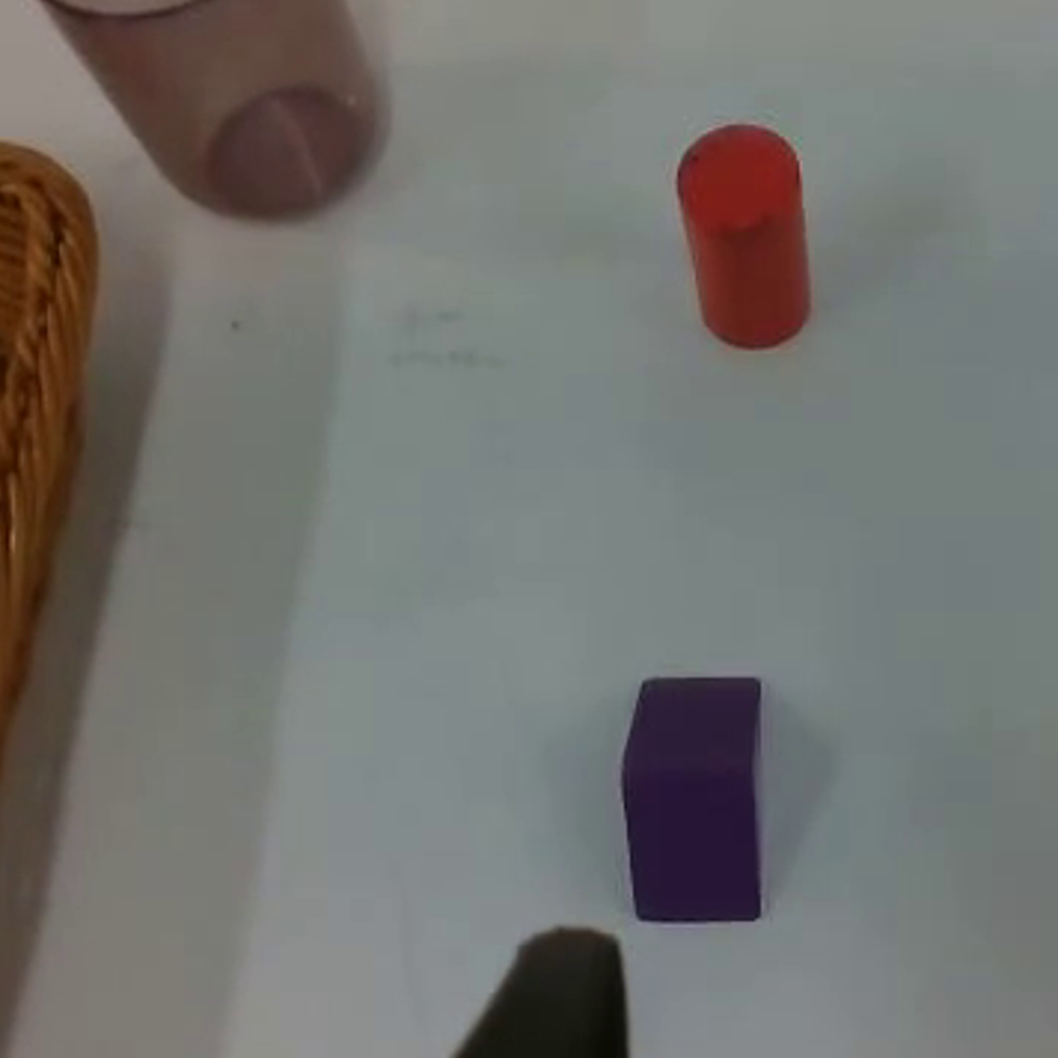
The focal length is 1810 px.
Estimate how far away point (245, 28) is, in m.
0.43
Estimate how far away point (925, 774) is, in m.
0.43
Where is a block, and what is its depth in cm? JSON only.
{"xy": [699, 794], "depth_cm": 38.7}
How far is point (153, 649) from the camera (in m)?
0.46
